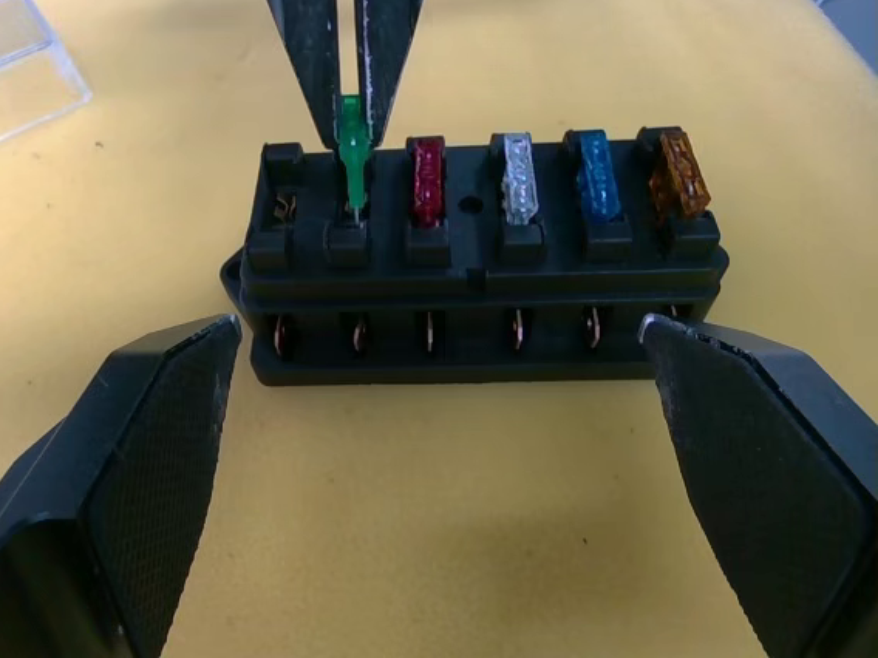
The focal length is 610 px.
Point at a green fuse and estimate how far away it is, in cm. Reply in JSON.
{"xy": [348, 147], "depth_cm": 11.3}
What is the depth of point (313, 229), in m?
0.125
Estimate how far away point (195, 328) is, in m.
0.090
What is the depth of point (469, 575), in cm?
11.4
